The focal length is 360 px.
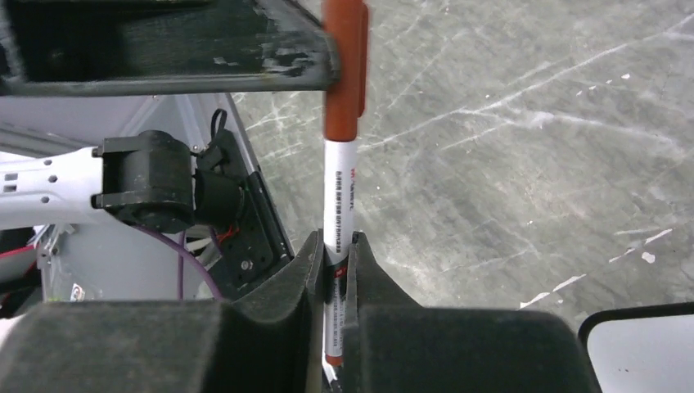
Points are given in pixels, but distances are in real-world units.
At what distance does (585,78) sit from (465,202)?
129mm

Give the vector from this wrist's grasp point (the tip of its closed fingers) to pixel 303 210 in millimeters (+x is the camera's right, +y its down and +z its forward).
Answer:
(-49, -1, 239)

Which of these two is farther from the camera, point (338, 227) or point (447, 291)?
point (447, 291)

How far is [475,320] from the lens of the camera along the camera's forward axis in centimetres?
3.3

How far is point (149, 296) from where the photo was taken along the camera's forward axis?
0.50 metres

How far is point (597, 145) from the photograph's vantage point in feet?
0.84

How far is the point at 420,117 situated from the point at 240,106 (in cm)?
26.2

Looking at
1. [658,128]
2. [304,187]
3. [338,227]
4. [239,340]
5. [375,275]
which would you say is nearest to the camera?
[239,340]

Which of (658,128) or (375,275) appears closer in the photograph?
(375,275)

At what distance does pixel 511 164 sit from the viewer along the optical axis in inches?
11.17

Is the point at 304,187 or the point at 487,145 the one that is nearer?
the point at 487,145

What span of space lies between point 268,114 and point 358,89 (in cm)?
36.3

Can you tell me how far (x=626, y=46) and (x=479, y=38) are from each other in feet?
0.36

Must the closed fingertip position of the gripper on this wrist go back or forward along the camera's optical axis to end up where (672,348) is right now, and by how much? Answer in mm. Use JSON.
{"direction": "forward", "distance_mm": 31}

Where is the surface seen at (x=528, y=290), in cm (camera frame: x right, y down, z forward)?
(13.0, 7.1, 26.3)

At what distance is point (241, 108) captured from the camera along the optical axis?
47.4 cm

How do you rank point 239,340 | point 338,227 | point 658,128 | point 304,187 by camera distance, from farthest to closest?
point 304,187 → point 658,128 → point 338,227 → point 239,340

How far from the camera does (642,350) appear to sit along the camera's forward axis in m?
0.19

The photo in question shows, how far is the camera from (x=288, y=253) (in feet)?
1.28

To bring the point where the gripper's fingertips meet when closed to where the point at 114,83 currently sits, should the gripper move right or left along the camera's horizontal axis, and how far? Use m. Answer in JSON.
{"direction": "left", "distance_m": 0.057}

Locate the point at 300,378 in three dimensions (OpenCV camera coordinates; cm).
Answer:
(-0.9, 3.2, 6.1)

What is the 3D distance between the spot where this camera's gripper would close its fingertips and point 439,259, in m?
0.17

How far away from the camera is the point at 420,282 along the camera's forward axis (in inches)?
12.06

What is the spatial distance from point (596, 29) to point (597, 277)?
186 mm

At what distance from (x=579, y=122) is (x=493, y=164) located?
0.07 metres

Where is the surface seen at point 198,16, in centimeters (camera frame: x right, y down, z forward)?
(-4.1, -4.8, 9.4)

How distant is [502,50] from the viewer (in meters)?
0.30
